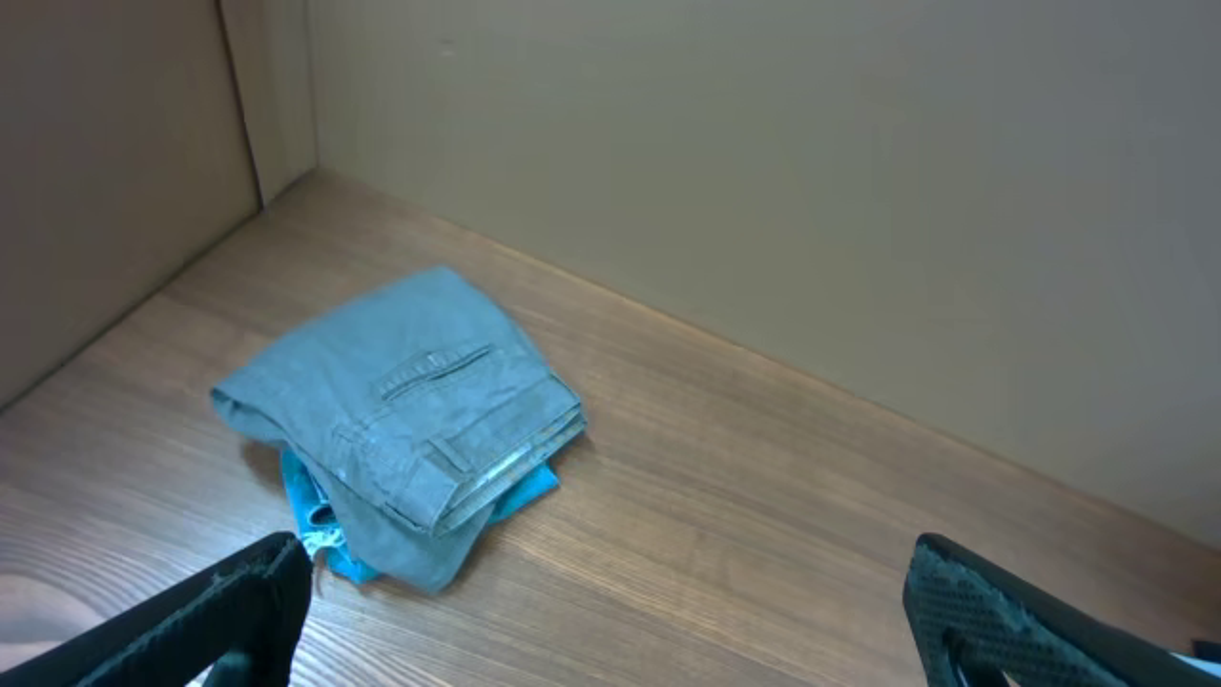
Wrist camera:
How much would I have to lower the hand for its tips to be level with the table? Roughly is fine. 19 inches
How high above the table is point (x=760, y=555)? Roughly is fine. 0 inches
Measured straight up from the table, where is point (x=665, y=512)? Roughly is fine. 0 inches
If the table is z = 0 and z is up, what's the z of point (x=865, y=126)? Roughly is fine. 13 inches
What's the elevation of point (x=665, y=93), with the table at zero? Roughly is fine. 11 inches
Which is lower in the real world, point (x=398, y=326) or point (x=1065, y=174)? Point (x=398, y=326)
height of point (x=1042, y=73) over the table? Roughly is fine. 17 inches
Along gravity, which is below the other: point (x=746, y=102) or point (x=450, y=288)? Point (x=450, y=288)
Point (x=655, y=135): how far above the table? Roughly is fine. 9 inches
